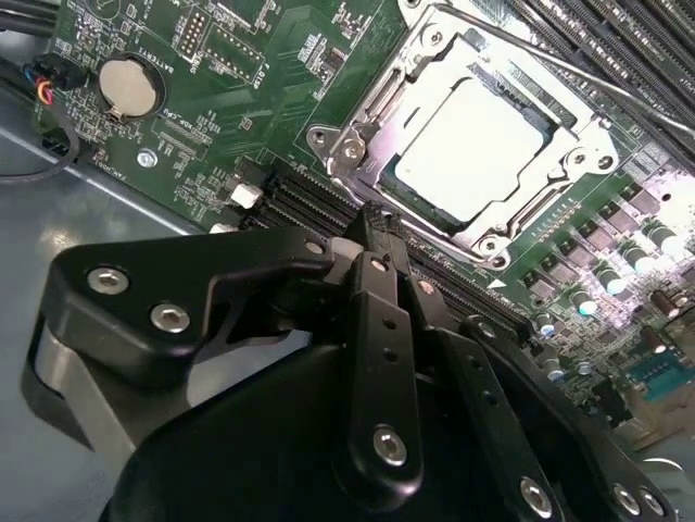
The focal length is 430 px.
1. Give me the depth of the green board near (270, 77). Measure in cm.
15 cm
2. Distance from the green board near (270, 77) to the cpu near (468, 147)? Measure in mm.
75 mm
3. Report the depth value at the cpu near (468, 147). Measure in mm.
155 mm
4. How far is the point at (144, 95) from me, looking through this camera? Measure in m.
0.15 m
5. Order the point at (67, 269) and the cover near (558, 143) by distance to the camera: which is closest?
the point at (67, 269)
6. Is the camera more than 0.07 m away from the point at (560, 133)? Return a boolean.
true
